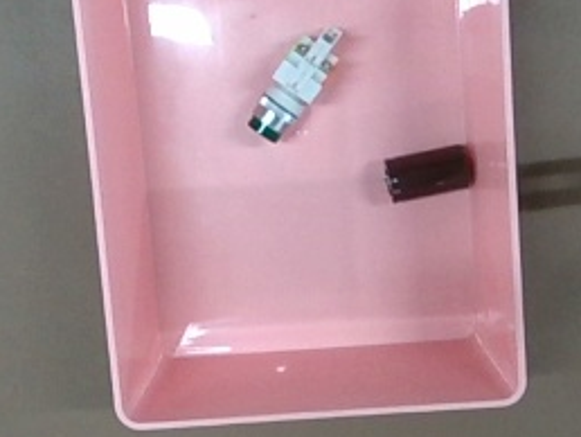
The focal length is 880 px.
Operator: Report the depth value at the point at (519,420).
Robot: 61.9 cm
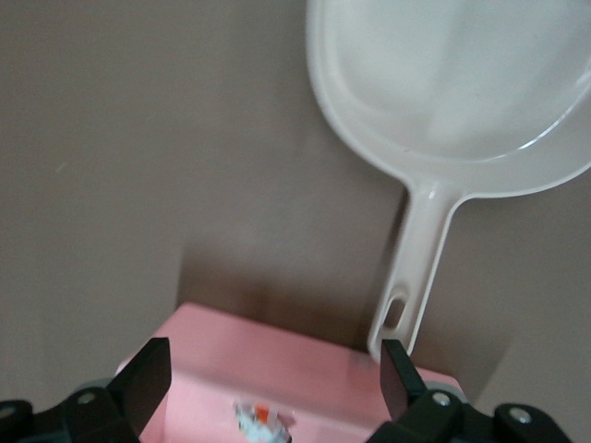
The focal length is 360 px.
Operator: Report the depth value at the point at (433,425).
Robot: 9.3 cm
